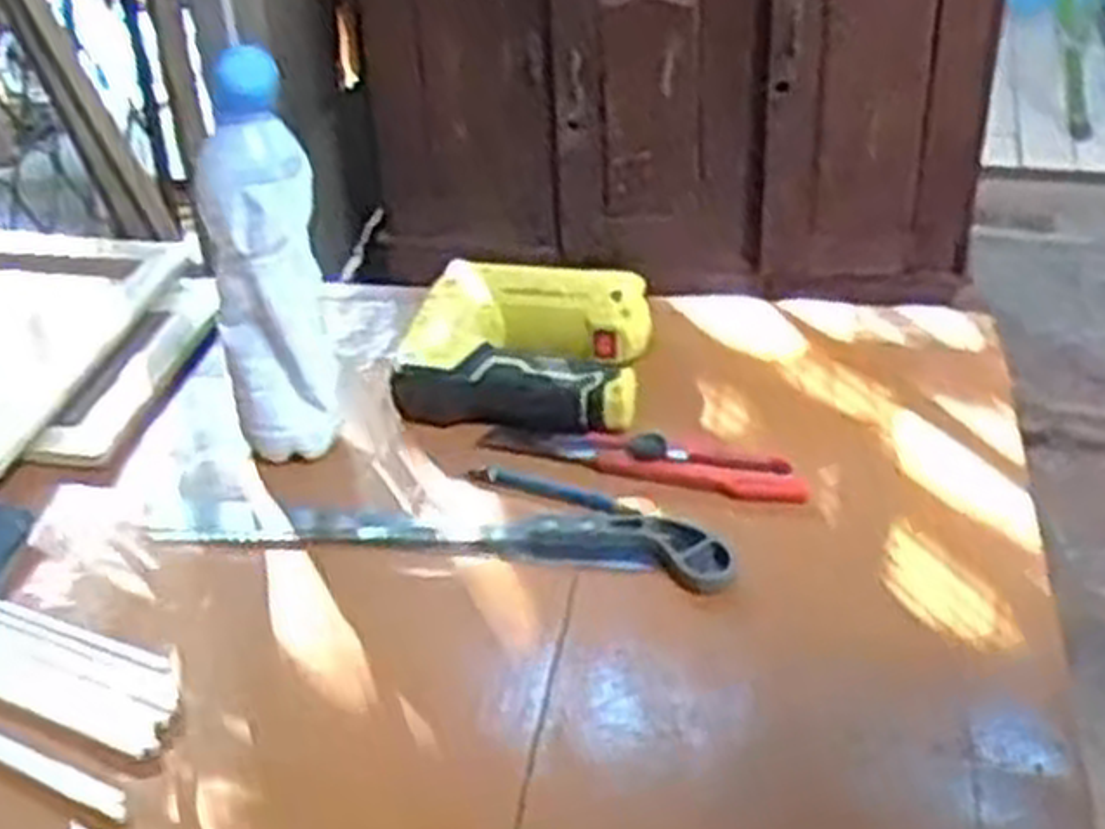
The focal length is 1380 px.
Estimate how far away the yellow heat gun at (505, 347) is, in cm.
90.2
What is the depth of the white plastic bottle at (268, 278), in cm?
79.9
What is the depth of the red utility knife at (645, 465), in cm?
82.4
